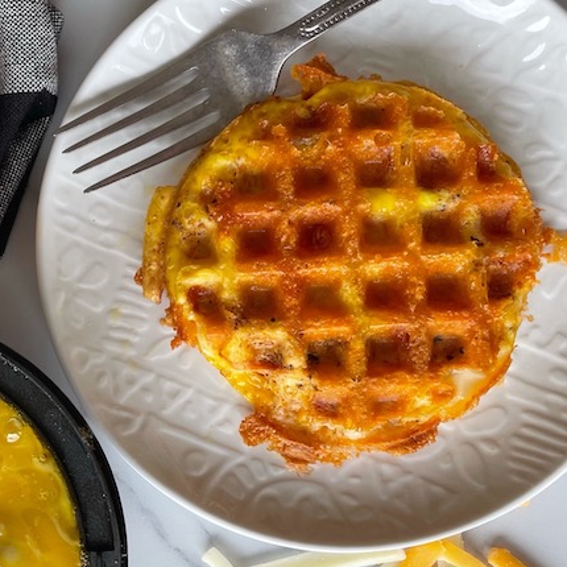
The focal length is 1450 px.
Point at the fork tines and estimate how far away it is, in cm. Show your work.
Position in the image: (162, 102)
Opposite edges: (65, 152), (208, 91)
Apparent size = sqrt((208 - 65)**2 + (152 - 91)**2) = 155 px
Actual size ~ 4.4 cm
Distance from the camera = focal length * actual size / apparent size = 1450 * 4.4 / 155 = 41.2 cm
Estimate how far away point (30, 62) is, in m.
0.41
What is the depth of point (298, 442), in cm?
39.1
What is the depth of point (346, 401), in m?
0.38
